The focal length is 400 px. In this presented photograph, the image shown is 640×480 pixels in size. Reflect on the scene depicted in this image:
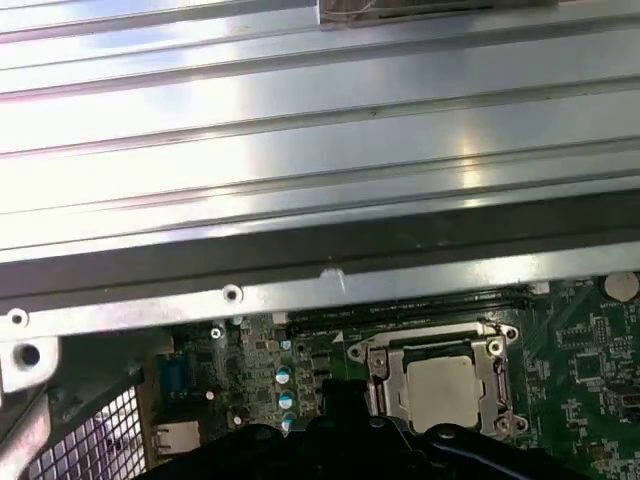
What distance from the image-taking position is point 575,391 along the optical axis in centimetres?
23.8

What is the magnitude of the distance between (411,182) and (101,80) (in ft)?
0.709

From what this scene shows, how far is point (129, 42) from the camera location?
0.259m

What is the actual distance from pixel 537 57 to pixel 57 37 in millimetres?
316

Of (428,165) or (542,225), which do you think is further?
(428,165)

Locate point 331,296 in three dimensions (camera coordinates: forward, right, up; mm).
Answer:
(90, 3, -12)

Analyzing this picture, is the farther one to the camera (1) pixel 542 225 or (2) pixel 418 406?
(2) pixel 418 406

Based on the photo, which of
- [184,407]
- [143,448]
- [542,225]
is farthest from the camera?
[184,407]

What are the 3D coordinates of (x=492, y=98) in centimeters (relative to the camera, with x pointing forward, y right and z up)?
(25.9, 11.5, 9.6)

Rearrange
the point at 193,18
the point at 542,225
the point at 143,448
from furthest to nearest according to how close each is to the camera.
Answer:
the point at 193,18 → the point at 143,448 → the point at 542,225

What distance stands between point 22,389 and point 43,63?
25.1cm

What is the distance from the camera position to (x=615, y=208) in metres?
0.087

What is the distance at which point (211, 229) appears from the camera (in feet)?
0.873

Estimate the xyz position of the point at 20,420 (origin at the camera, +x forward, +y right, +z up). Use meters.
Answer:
(0.106, -0.080, -0.047)

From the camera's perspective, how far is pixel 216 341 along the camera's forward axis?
9.42 inches

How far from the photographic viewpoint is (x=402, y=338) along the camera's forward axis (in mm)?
237

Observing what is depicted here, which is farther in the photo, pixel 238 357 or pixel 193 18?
pixel 193 18

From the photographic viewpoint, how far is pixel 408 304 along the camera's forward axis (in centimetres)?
23.6

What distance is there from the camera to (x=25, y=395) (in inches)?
3.97

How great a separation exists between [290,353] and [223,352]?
0.041m

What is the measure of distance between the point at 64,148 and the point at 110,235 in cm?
6.5

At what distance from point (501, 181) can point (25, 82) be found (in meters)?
0.322

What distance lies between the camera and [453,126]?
0.261m
